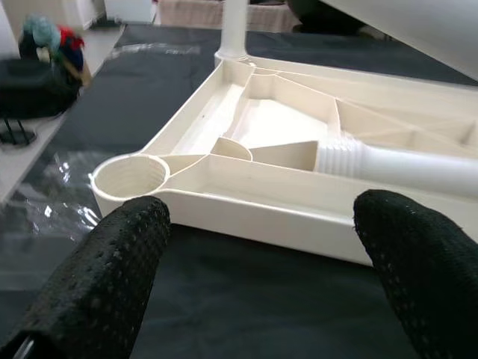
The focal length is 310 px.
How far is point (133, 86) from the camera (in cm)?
42.9
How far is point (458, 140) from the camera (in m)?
0.317
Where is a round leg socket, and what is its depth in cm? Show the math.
Position in the image: (131, 176)
Edges: (94, 191), (165, 162)
Apparent size = √((165 - 94)² + (191 - 162)²) = 77 px
Physical size ≈ 4.7 cm
Distance from the camera = focal length × physical size / apparent size = 310 × 4.7 / 77 = 18.9 cm
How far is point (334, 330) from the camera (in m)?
0.160
